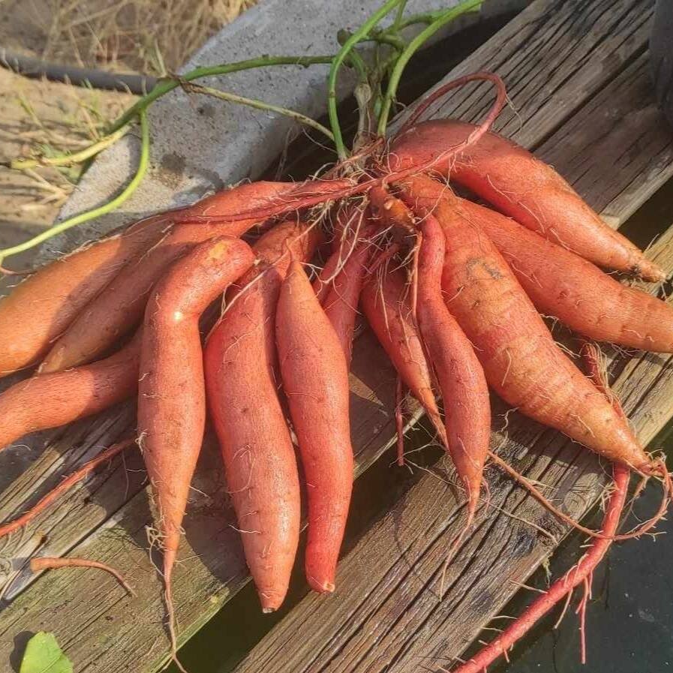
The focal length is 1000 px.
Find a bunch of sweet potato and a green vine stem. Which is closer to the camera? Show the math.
Bunch of sweet potato: pixel (304, 333), depth ≈ 56.4 cm
Green vine stem: pixel (214, 71), depth ≈ 63.8 cm
Depths: 56.4 < 63.8
Closer to the camera: bunch of sweet potato
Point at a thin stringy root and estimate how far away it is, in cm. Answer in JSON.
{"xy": [16, 522], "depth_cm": 57.9}
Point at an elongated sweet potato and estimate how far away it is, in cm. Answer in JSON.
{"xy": [259, 415], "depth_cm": 55.9}
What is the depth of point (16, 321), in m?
0.60
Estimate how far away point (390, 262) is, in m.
0.61
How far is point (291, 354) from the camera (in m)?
0.57
